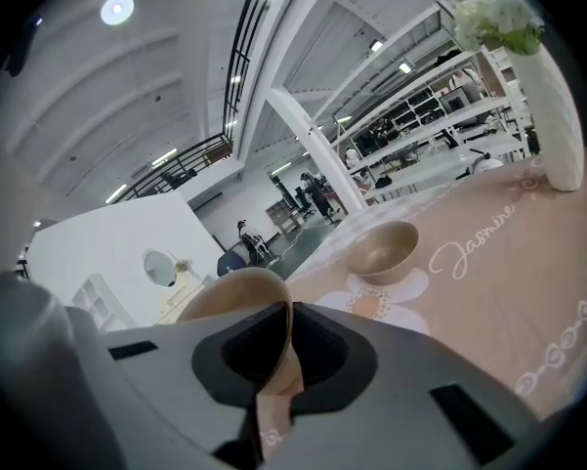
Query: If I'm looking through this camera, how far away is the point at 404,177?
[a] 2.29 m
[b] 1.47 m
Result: [b]
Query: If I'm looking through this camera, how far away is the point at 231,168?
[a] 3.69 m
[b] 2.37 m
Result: [a]
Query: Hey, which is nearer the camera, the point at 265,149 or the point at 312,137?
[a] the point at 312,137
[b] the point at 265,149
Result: [a]
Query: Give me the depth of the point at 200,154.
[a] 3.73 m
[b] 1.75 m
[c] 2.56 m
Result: [a]
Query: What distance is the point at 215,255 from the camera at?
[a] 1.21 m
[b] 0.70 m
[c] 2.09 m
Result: [c]
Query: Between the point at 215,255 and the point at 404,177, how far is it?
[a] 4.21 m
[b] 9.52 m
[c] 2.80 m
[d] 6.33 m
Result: [c]
